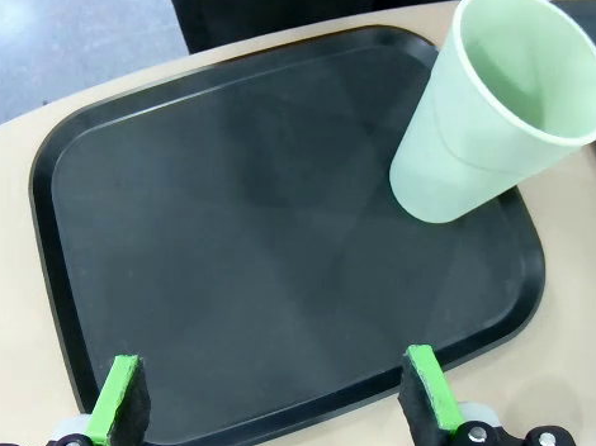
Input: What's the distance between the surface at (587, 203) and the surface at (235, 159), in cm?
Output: 29.8 cm
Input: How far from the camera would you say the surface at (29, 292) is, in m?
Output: 0.293 m
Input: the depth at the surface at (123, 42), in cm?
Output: 134.1 cm
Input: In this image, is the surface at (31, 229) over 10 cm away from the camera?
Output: Yes
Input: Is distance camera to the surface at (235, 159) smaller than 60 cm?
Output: Yes
